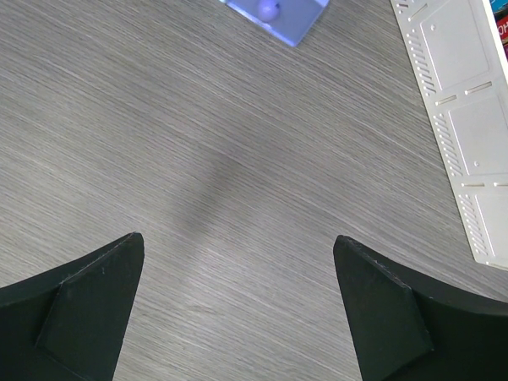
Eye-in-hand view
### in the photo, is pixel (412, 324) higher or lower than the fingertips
lower

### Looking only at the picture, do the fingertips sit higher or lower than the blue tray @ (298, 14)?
lower

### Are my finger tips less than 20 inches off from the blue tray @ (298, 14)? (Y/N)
Y

